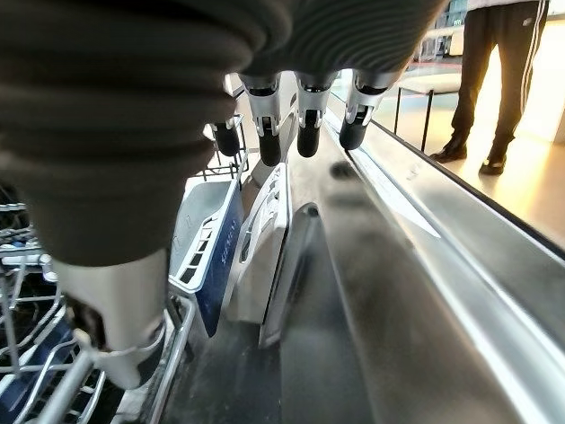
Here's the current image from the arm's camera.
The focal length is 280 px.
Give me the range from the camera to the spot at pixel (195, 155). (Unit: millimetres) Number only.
61
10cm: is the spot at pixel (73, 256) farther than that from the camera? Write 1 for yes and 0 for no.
0
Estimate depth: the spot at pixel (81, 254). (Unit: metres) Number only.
0.06
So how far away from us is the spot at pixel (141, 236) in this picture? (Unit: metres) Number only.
0.06
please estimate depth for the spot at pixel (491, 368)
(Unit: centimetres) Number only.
10
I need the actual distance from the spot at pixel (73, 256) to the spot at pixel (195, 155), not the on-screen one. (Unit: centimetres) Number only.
3
